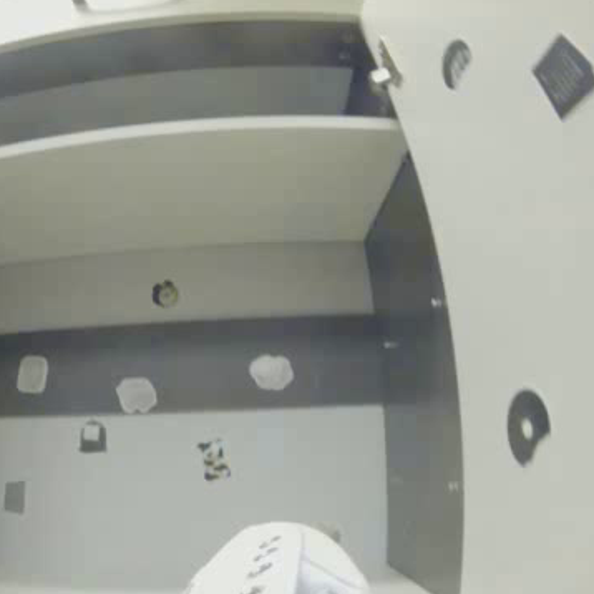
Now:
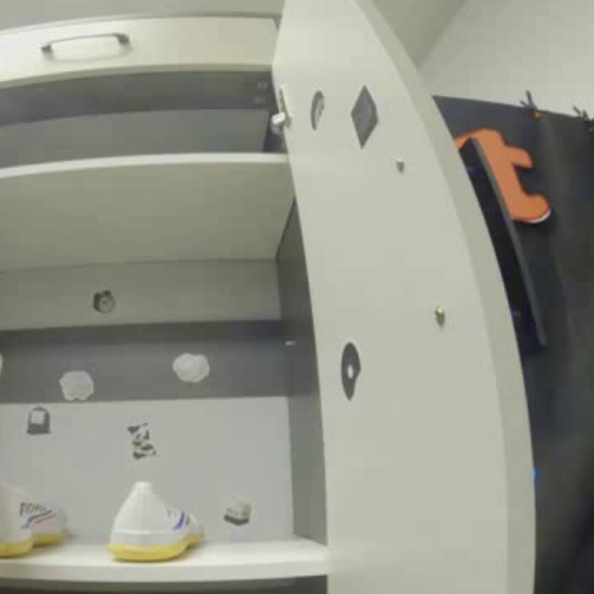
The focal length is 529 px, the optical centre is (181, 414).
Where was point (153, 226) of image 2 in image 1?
[224, 205]
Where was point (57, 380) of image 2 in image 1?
[113, 389]
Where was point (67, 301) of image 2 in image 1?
[121, 293]
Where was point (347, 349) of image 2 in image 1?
[522, 398]
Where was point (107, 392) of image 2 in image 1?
[172, 402]
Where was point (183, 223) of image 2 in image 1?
[260, 201]
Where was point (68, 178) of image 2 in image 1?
[119, 148]
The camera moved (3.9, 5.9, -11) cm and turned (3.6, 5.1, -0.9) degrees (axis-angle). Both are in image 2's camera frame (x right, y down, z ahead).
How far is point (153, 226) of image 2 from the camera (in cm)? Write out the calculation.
Match in image 1: (224, 205)
Lens distortion: too large to triangulate
Depth by eye ≈ 66.4 cm
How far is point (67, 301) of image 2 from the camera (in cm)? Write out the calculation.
Match in image 1: (121, 293)
Lens distortion: too large to triangulate
Depth by eye ≈ 76.3 cm
